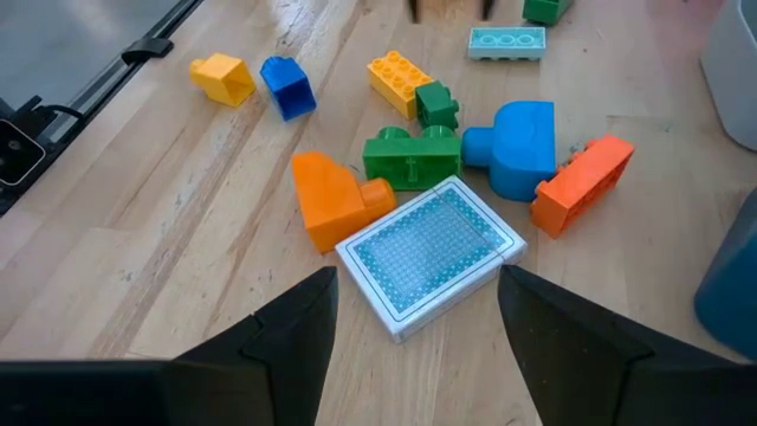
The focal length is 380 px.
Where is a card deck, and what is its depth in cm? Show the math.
Location: (432, 253)
Edge pixels: (365, 295), (493, 210)
Span in the image = √((493 − 365)² + (295 − 210)²) = 154 px
Physical span ≈ 9.1 cm
Distance = focal length × physical span ÷ span in the image = 380 × 9.1 ÷ 154 = 22.5 cm
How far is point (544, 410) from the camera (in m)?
0.08
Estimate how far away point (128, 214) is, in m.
0.29
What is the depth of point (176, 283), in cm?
25.2
